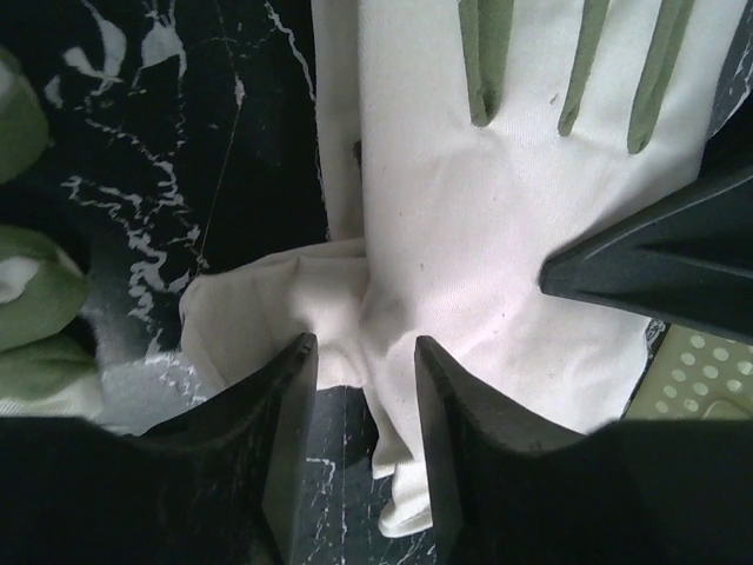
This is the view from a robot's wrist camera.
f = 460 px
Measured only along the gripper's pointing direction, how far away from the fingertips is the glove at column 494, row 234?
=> 3.1 centimetres
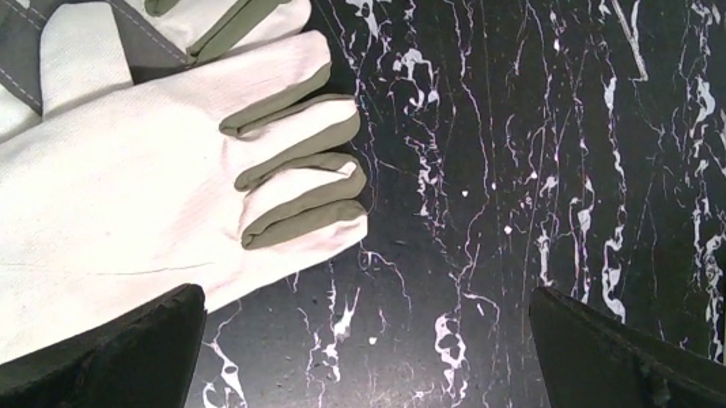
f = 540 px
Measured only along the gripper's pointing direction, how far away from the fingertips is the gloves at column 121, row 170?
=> 12.4 centimetres
